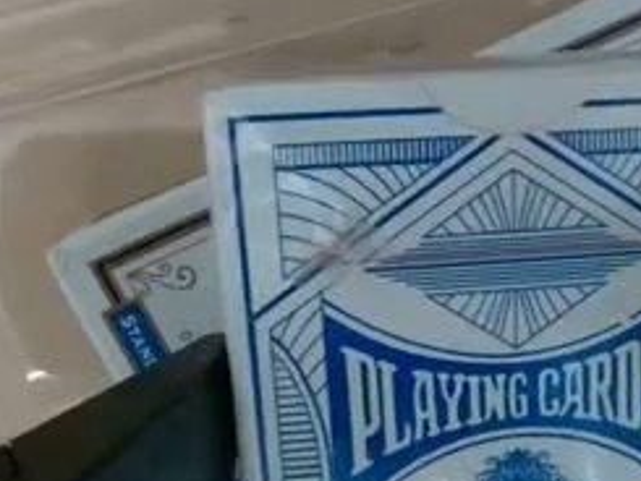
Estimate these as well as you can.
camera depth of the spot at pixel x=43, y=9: 12.5 cm
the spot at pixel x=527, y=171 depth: 8.8 cm
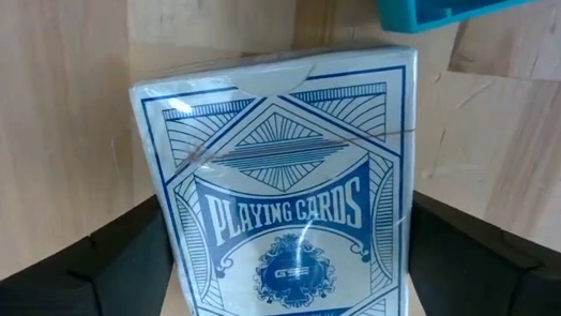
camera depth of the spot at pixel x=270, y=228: 8.8 cm
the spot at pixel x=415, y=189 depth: 10.8 cm
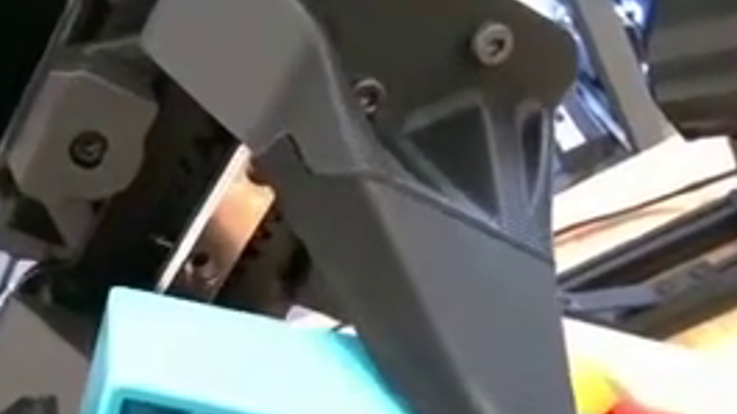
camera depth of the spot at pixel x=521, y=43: 14.4 cm
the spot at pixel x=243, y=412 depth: 8.4 cm
